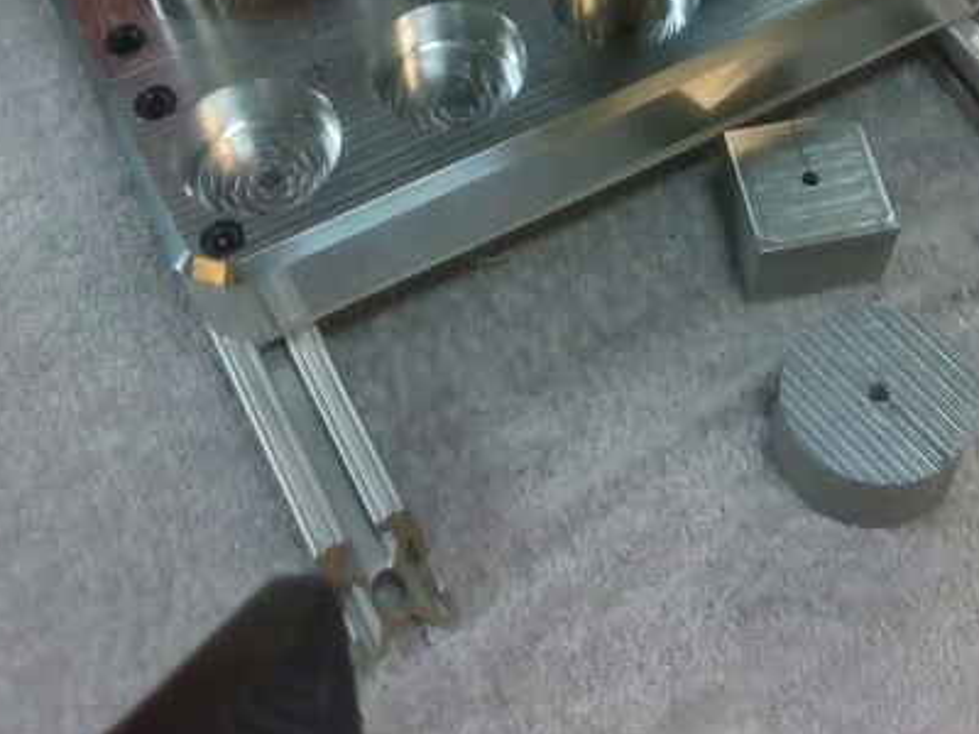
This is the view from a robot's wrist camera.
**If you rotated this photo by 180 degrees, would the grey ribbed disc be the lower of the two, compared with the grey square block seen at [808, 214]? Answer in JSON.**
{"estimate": "no"}

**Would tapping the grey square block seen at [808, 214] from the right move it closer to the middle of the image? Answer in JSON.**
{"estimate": "yes"}

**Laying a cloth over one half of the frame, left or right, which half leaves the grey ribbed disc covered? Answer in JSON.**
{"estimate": "right"}

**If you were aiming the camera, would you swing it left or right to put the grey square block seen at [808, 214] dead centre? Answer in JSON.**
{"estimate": "right"}

